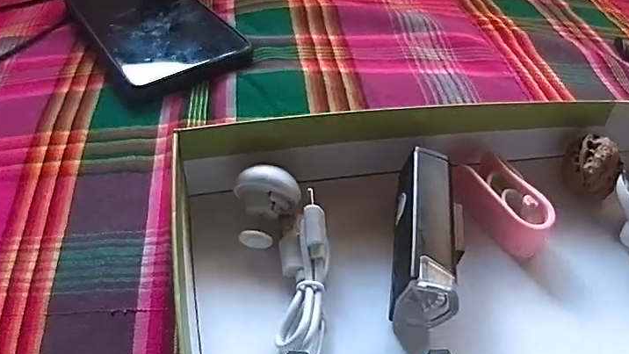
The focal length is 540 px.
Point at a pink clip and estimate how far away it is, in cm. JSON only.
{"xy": [509, 209], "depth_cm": 20.6}
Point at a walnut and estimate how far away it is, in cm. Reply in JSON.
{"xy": [593, 158], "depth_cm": 22.5}
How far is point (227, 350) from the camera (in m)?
0.17
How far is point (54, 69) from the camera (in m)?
0.27
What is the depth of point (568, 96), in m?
0.30
